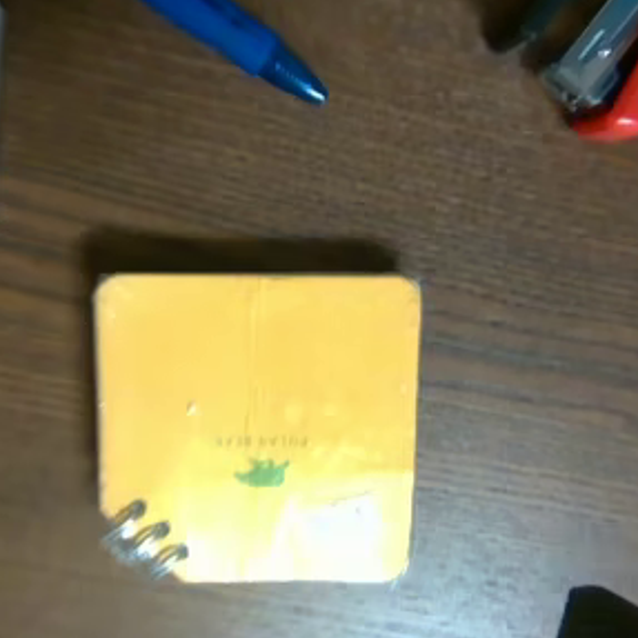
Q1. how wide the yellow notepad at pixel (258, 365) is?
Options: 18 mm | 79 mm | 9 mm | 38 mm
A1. 79 mm

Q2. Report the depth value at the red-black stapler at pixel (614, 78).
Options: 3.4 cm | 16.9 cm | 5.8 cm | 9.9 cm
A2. 16.9 cm

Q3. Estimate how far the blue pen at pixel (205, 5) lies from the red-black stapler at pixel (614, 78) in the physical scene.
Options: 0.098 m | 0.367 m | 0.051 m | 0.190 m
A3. 0.098 m

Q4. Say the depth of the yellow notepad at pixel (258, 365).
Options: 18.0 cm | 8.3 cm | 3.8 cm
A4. 18.0 cm

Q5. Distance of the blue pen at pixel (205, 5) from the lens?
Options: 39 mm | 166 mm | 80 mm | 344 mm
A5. 166 mm

